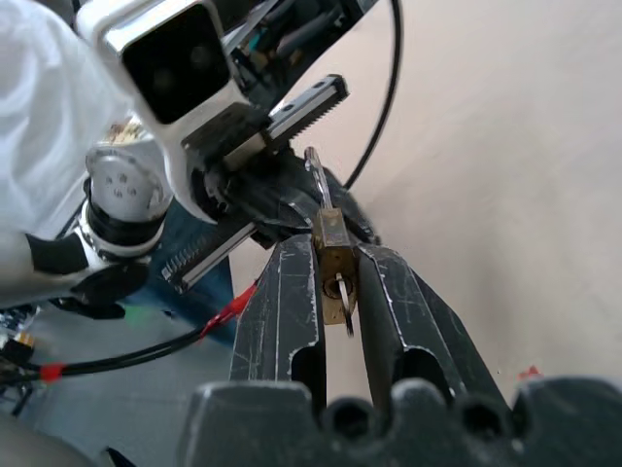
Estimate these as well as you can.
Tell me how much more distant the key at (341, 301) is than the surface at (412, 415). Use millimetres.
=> 45
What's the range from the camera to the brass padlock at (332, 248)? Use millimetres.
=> 95
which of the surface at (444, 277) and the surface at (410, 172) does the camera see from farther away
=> surface at (410, 172)
